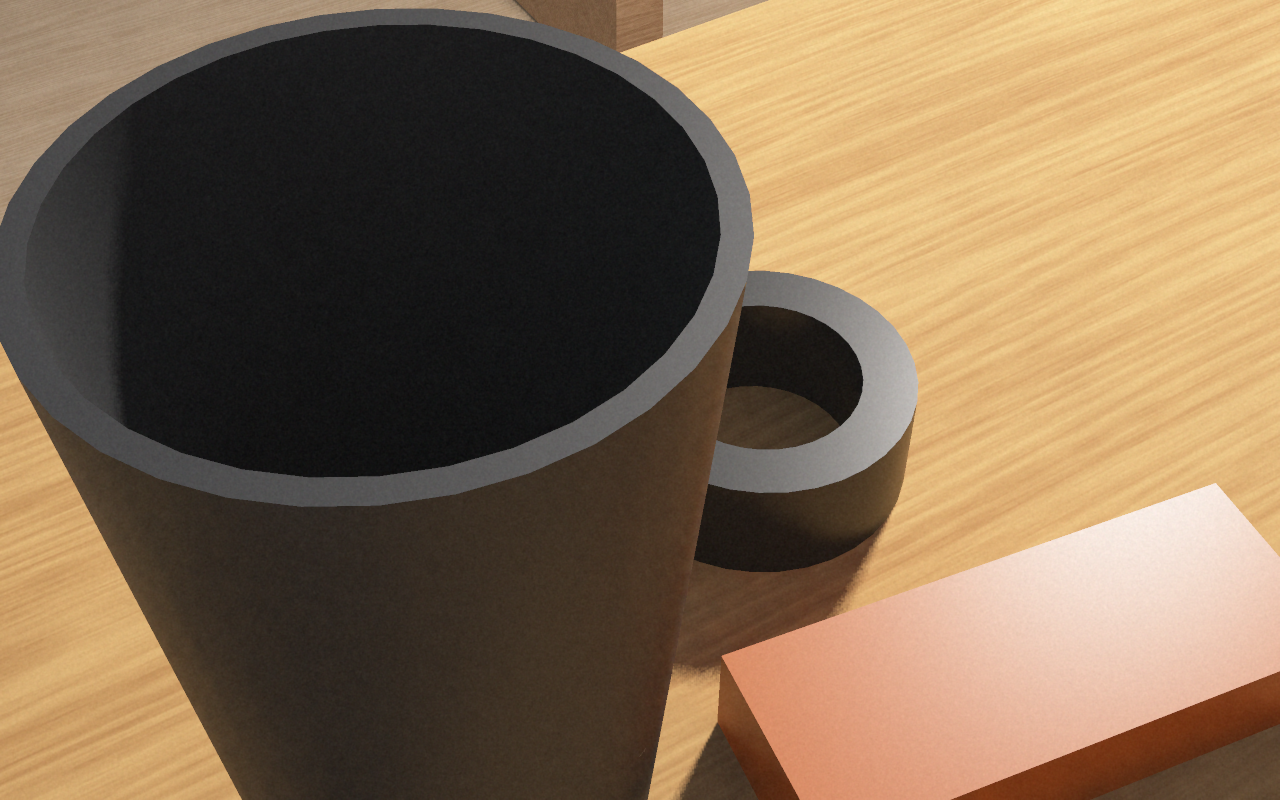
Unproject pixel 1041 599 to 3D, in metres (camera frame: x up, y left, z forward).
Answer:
(-0.028, -0.057, 0.241)

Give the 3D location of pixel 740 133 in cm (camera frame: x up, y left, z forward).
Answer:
(5.4, -2.0, 34.3)

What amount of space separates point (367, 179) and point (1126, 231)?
0.182 metres

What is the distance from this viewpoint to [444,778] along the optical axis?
0.551 ft

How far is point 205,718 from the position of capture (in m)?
0.177

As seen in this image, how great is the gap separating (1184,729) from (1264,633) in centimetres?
1.8

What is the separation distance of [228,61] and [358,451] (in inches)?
2.24

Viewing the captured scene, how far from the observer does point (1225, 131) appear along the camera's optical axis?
34.3 cm

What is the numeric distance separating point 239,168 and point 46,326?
0.034m

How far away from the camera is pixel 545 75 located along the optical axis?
17.6 centimetres

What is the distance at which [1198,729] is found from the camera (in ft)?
0.773

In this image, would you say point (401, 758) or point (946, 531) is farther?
point (946, 531)

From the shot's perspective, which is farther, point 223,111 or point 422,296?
point 422,296

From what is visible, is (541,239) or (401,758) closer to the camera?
(401,758)

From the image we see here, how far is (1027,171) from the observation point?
0.334 m

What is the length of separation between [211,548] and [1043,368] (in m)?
0.191

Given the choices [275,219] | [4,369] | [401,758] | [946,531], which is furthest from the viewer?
[4,369]

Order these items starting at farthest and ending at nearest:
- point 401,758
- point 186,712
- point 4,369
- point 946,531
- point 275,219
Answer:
point 4,369, point 946,531, point 186,712, point 275,219, point 401,758

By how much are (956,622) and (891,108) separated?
143 mm

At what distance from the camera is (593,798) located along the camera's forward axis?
187mm

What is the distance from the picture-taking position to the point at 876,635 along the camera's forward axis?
237 millimetres

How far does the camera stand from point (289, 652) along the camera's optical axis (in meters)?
0.150

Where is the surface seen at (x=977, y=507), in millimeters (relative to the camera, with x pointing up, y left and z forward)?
(-17, -55, 275)
